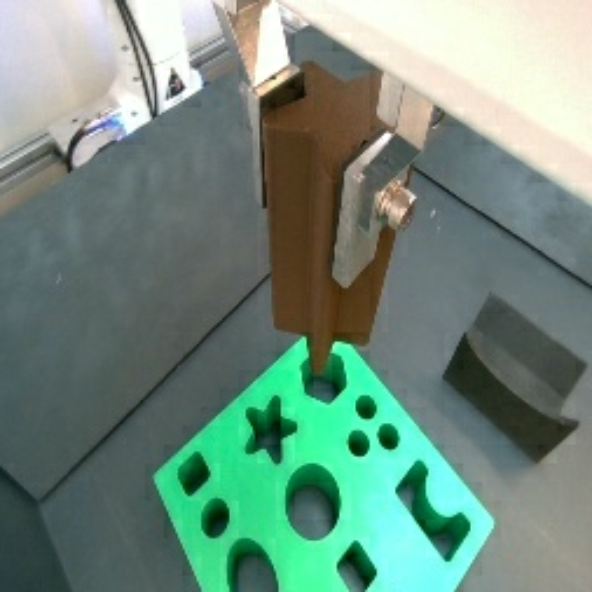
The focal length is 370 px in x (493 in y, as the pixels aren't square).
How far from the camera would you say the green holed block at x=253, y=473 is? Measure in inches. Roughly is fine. It's 14in away.
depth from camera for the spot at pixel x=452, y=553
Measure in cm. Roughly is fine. It's roughly 33cm from the lens.
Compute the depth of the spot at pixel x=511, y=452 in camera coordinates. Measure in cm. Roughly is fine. 41cm or so.
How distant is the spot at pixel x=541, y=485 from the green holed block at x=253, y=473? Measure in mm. Best guess: 307mm.
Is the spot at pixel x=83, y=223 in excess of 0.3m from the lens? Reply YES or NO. YES.
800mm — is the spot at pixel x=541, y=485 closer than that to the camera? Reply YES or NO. YES.
